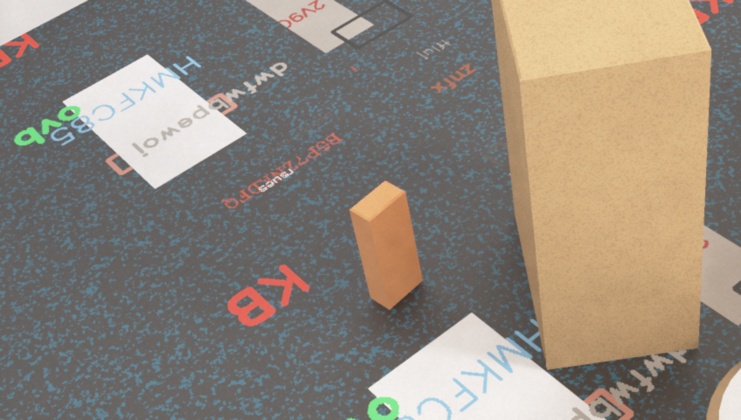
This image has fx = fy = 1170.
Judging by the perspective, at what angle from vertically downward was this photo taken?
47°.
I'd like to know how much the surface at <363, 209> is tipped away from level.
1°.
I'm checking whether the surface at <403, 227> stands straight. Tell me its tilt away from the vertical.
0°.
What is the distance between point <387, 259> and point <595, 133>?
12.9 cm.
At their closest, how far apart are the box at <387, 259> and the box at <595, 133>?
4.5 cm.
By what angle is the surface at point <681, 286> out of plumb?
0°.
